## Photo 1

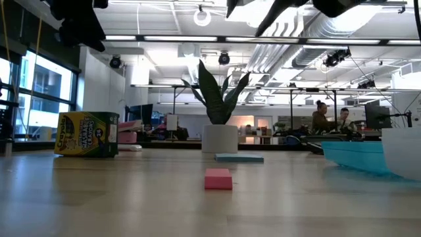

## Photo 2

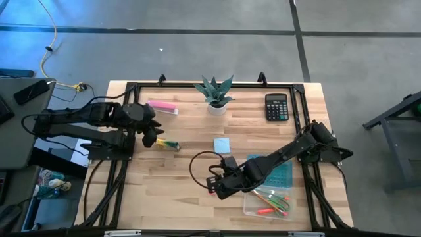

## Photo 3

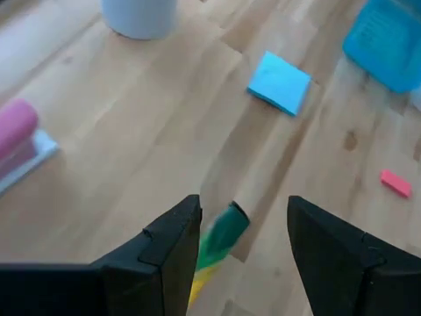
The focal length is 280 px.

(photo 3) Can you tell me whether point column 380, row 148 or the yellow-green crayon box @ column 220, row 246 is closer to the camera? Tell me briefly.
That's the yellow-green crayon box @ column 220, row 246.
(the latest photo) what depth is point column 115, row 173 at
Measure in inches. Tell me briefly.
Estimated at 12.5 inches.
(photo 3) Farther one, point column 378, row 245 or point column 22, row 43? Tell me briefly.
Looks like point column 22, row 43.
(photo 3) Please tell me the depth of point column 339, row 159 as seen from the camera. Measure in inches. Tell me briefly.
Looks like 15.3 inches.
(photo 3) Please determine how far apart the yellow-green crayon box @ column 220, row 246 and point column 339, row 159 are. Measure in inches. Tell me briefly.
They're about 9.3 inches apart.
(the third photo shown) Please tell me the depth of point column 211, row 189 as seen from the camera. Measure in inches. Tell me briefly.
It's about 13.2 inches away.
